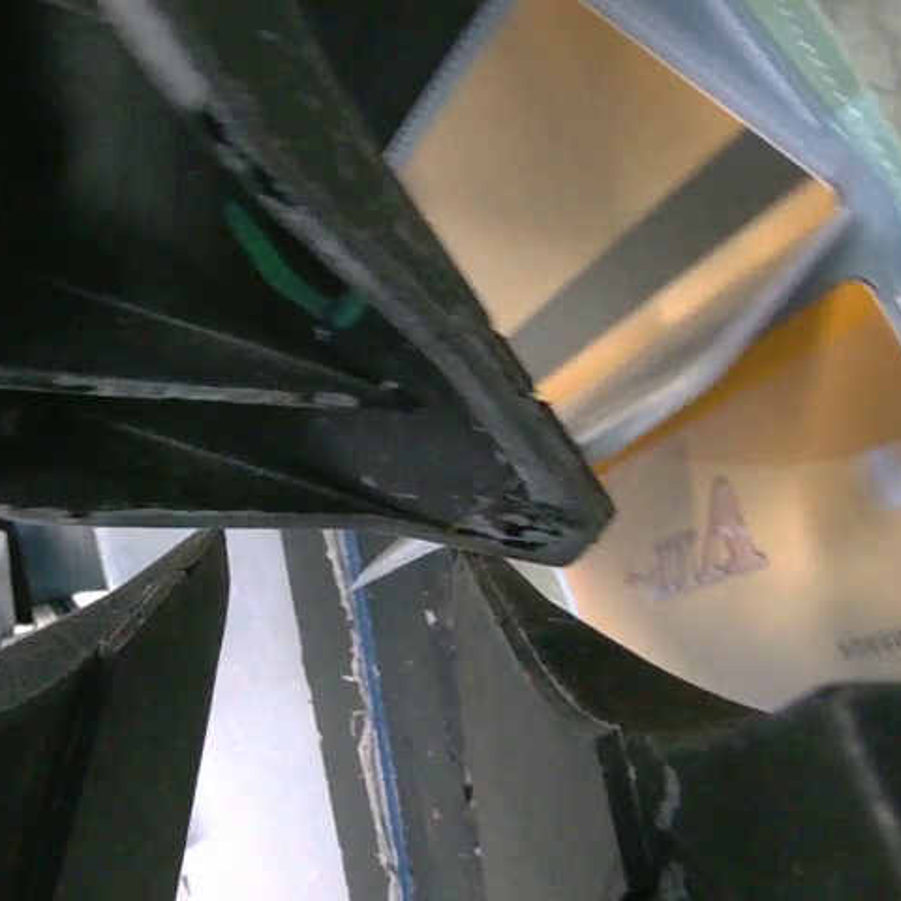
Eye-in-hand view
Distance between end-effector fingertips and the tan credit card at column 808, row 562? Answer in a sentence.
The tan credit card at column 808, row 562 sits 0.081 metres from the gripper's fingertips.
